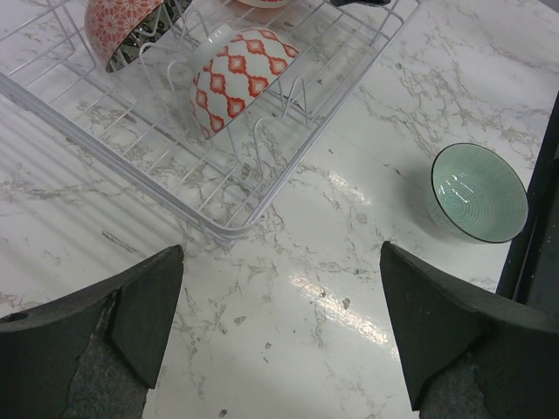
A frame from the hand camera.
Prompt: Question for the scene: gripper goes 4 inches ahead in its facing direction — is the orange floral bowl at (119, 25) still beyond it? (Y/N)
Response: Y

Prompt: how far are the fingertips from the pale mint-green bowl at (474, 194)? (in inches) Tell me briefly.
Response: approx 13 inches

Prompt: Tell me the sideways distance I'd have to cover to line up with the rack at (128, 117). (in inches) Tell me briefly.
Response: For the rack: 6 inches to the left.

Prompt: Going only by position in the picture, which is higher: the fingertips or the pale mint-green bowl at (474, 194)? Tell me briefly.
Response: The pale mint-green bowl at (474, 194) is higher in the picture.

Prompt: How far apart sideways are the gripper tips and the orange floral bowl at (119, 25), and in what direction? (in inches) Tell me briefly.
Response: Estimate: 5 inches to the left.

